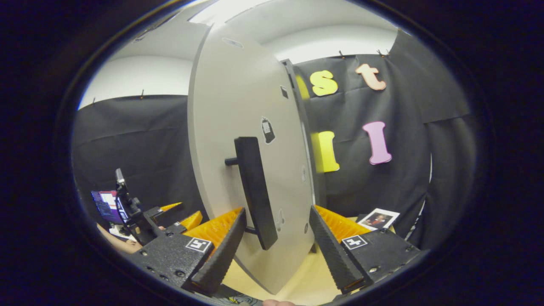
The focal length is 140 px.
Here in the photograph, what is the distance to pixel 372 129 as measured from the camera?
676 mm

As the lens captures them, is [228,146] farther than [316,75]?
No

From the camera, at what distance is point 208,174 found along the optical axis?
0.141 meters

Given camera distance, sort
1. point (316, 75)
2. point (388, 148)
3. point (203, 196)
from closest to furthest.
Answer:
point (203, 196) < point (388, 148) < point (316, 75)

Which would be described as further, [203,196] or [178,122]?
[178,122]

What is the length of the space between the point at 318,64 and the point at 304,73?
0.176 metres

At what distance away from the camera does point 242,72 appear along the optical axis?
214 millimetres

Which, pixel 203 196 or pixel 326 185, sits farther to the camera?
pixel 326 185

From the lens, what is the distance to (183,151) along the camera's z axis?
25.69 inches

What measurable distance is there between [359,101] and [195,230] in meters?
1.058

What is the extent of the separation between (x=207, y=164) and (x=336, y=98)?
0.967m

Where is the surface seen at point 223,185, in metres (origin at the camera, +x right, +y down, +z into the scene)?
(-0.061, 0.040, 0.156)

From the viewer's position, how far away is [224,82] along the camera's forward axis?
0.174 m

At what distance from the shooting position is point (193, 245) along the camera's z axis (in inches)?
2.45

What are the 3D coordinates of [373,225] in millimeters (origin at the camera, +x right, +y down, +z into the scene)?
(429, 338, 387)

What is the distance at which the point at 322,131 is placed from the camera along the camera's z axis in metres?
0.820

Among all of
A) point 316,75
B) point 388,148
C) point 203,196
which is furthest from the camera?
point 316,75

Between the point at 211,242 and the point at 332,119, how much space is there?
92.0 cm

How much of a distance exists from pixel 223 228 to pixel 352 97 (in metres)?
1.045

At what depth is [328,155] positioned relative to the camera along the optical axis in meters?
0.751

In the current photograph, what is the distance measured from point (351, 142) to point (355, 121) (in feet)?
0.557

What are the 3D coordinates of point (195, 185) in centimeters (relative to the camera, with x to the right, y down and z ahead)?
(-42.1, 17.6, 63.5)

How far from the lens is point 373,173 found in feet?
2.122
